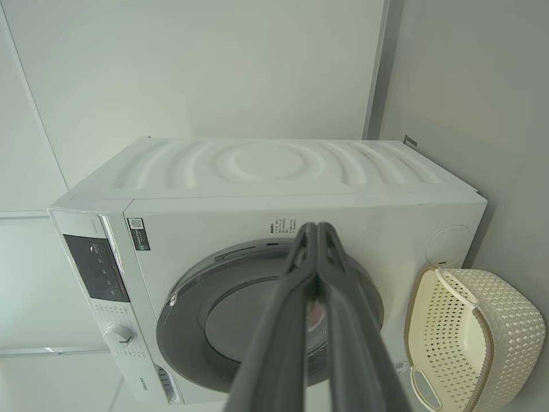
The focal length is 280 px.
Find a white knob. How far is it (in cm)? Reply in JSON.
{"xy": [117, 335], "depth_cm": 51.3}
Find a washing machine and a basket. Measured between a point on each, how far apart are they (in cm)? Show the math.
Washing machine: pixel (178, 222), depth ≈ 45.3 cm
Basket: pixel (481, 318), depth ≈ 41.2 cm
Gap across the image ≈ 49.0 cm
Depth gap = 45.3 − 41.2 = 4.1 cm
Straight-line distance = √(gap across the image² + depth gap²) = √(49.0² + 4.1²) = 49.2 cm
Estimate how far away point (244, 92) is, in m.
0.879
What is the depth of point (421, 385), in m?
0.610
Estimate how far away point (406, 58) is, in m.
0.881
